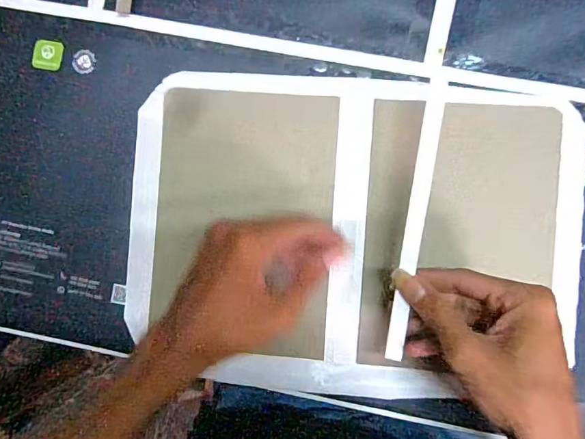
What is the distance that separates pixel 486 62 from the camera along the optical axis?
36.6 cm

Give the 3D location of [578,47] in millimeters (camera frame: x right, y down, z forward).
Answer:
(227, -137, 369)

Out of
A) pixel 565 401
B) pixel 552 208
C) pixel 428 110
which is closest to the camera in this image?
pixel 565 401

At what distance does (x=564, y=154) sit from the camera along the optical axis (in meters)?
0.36

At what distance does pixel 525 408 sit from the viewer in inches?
10.36

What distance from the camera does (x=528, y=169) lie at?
14.42 inches

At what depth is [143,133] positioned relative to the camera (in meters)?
0.36

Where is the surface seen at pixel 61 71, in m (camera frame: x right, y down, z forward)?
(-0.196, -0.125, 0.364)

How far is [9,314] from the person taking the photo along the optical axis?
358 mm

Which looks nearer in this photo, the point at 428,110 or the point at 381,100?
the point at 428,110

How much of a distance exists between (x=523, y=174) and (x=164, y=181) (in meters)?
0.29

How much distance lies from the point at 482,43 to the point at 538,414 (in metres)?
0.27

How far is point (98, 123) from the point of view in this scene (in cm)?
37.0

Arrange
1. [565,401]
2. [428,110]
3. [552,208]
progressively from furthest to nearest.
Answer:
1. [552,208]
2. [428,110]
3. [565,401]

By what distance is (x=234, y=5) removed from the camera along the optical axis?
0.37 m

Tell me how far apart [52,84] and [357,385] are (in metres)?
0.35

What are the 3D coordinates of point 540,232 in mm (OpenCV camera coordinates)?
(193, 10, 359)

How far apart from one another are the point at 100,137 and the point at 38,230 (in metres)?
0.10

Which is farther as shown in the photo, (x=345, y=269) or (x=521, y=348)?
(x=345, y=269)

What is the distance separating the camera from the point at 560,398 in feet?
0.86

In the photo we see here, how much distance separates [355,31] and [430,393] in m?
0.29

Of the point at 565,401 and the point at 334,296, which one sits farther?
the point at 334,296

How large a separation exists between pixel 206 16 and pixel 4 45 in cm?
17.5
